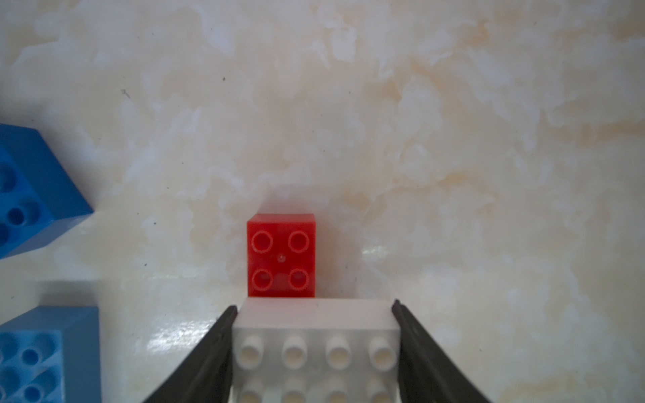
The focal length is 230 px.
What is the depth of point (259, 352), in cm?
7.1
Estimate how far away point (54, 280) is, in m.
0.12
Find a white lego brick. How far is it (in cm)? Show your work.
Pixel: (316, 349)
Edges: (233, 350), (399, 350)
Size in the image = 399 - 233 = 166 px
Actual size: about 5.5 cm
Depth = focal length * actual size / size in the image = 230 * 5.5 / 166 = 7.6 cm
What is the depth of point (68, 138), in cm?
11.5
